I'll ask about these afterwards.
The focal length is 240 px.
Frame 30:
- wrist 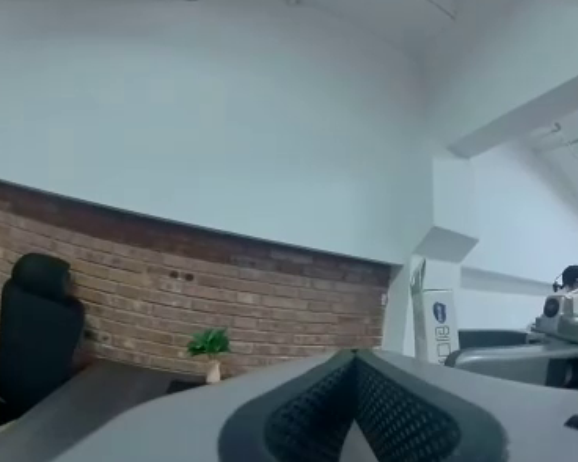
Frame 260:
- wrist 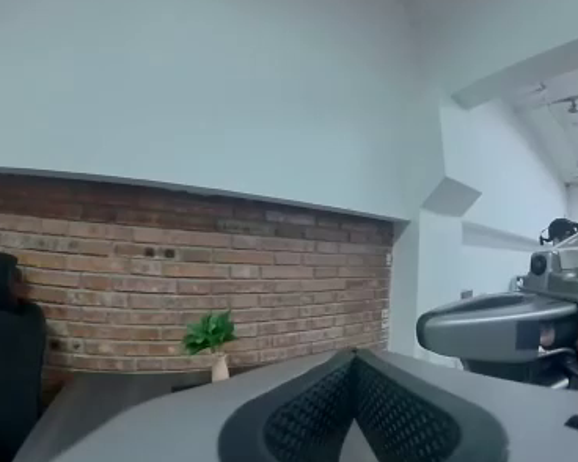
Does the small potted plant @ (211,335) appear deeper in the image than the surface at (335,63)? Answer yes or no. No.
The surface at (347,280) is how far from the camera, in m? 1.14
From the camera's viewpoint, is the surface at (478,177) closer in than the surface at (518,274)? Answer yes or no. Yes.
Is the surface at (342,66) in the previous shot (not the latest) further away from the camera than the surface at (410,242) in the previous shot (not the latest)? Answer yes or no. Yes.
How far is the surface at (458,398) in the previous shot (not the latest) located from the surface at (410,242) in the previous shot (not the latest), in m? 1.29
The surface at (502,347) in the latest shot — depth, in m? 0.09
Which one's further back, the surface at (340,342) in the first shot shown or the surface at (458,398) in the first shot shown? surface at (340,342) in the first shot shown
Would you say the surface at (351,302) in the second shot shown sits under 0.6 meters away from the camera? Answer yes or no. No.
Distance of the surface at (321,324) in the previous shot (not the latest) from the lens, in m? 1.21
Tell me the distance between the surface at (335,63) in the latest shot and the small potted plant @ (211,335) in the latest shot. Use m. 1.26
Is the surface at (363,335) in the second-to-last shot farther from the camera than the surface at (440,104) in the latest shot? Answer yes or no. Yes.
